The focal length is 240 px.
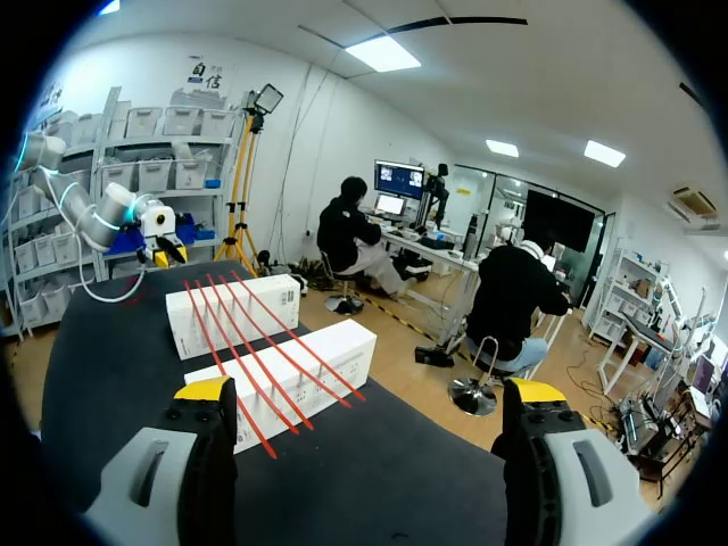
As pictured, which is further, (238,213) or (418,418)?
(238,213)

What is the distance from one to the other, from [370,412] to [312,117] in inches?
120.25

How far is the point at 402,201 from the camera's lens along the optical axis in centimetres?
247.7

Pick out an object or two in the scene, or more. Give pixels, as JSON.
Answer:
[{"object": "straps", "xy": [251, 354]}]

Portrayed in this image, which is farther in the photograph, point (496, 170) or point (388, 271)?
point (496, 170)

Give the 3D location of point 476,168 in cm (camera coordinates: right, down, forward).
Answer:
(259.3, -269.1, 505.4)

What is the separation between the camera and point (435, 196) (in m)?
3.074

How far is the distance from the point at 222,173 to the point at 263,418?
2288mm

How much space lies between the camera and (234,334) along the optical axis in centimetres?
40.4

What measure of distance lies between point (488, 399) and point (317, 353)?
1550 mm

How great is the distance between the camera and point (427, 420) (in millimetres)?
344

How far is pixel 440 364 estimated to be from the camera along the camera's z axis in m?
1.681

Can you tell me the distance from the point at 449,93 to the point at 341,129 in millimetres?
1527

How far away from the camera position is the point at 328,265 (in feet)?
6.329

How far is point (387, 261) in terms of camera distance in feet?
7.172

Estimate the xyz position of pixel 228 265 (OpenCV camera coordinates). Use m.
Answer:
(-0.522, -0.047, 0.769)

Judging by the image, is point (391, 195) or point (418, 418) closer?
point (418, 418)

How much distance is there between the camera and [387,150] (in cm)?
357.2
